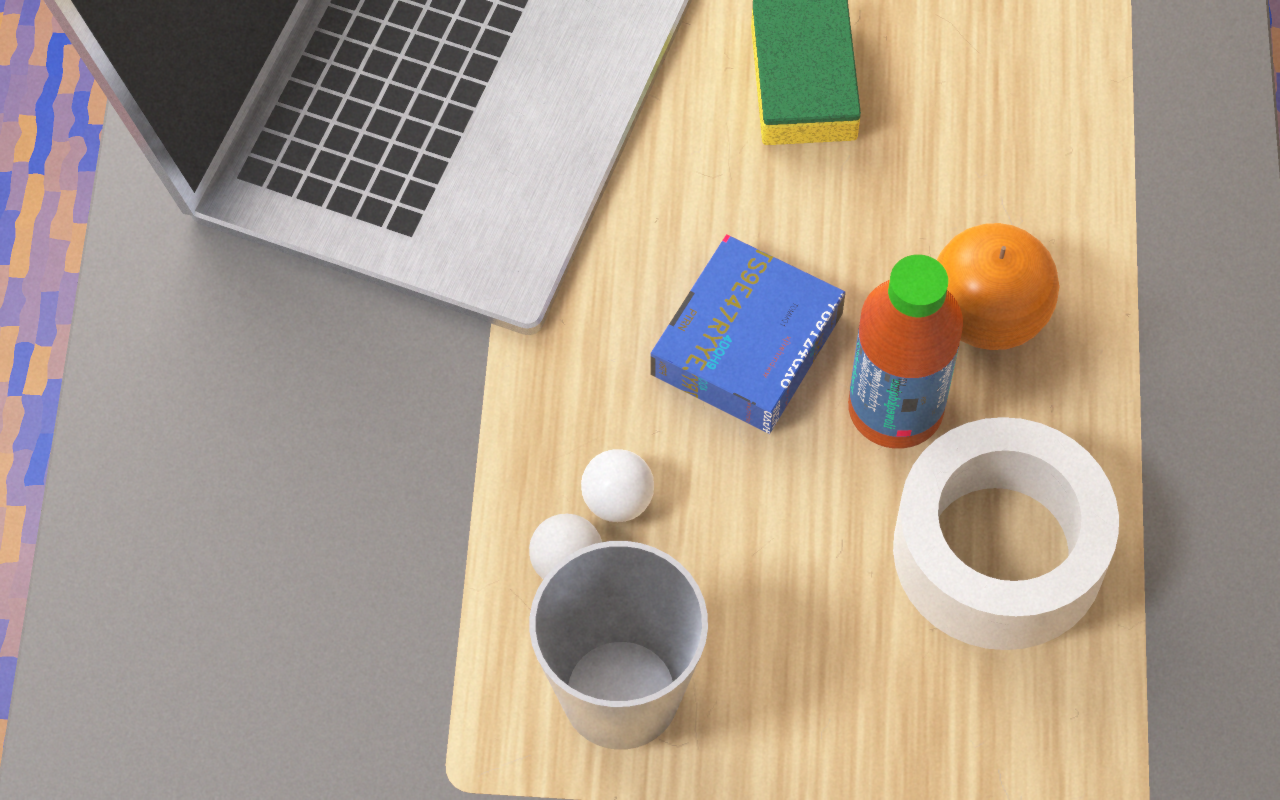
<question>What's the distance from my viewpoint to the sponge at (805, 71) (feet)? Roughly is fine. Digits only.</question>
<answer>5</answer>
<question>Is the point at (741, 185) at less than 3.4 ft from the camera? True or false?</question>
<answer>false</answer>
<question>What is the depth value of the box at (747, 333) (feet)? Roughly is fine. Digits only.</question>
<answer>5</answer>
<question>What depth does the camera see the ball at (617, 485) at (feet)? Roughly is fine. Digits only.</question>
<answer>5</answer>
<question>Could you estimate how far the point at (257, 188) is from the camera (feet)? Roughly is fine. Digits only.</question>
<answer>5</answer>
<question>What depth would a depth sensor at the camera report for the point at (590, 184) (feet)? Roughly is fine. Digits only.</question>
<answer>5</answer>
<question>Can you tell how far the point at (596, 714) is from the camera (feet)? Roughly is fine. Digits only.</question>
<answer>4</answer>
